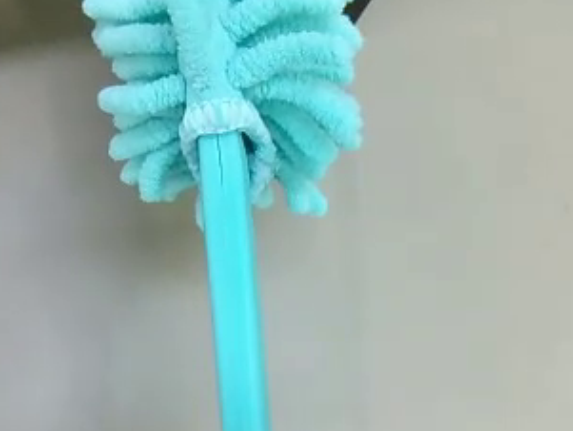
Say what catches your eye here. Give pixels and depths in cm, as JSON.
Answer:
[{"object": "teal fluffy duster", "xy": [223, 25], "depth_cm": 14.2}]

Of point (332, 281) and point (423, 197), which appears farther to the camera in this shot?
point (423, 197)

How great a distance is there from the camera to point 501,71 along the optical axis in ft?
1.183

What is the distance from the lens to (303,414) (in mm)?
274

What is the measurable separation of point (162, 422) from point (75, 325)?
5.1cm

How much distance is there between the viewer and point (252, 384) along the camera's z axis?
0.130m

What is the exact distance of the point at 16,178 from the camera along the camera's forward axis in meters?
0.267

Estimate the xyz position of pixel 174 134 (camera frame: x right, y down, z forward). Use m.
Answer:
(-0.025, -0.018, 0.154)

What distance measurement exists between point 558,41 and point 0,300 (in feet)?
1.091

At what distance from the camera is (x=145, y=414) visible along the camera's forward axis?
0.256 m

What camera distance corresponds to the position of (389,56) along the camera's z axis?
1.112ft

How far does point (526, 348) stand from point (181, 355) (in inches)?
6.52

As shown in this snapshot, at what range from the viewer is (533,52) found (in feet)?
1.225

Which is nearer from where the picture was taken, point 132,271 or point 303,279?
point 132,271

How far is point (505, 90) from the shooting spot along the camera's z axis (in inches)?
14.07

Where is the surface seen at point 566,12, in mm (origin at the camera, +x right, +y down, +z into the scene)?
(173, -128, 394)

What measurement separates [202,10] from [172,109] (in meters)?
0.023

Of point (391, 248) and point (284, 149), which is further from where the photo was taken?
point (391, 248)
